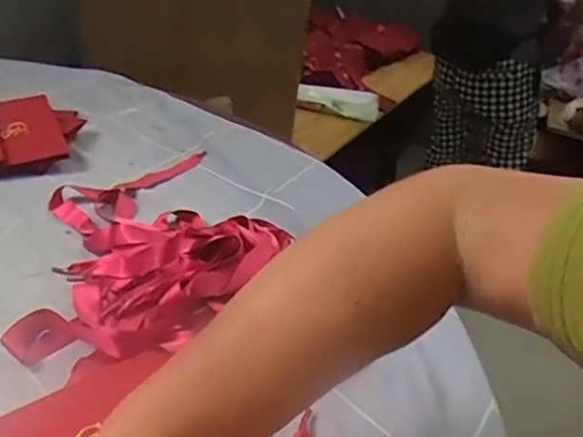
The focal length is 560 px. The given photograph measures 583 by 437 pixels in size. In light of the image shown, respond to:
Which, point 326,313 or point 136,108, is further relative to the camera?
point 136,108

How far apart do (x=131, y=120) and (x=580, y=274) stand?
0.73 metres

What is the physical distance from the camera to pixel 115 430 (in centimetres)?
24.0

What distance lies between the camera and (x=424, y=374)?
44.8 centimetres

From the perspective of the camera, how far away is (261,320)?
263 millimetres

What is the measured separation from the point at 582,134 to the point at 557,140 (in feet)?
0.78

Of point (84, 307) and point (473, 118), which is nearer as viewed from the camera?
point (84, 307)

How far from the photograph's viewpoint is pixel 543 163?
2.49 meters

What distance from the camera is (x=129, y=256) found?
0.50 meters

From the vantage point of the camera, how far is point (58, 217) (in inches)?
22.94

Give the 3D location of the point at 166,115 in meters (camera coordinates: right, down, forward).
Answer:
(-0.197, -0.162, 0.882)

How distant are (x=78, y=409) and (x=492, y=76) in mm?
1929

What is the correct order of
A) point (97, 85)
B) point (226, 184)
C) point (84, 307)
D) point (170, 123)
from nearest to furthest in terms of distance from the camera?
point (84, 307), point (226, 184), point (170, 123), point (97, 85)

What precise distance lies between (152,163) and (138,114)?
18.0 cm

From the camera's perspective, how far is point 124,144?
0.77 metres

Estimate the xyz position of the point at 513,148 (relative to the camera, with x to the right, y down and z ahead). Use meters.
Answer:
(0.844, -0.267, 2.176)

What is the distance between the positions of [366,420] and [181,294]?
163mm

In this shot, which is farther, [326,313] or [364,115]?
[364,115]

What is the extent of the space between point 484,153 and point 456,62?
366 mm

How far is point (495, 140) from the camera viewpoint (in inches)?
84.51

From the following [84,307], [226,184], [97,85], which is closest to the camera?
[84,307]

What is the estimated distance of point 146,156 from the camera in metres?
0.74

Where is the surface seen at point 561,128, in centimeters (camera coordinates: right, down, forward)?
(108.3, -36.0, 229.6)
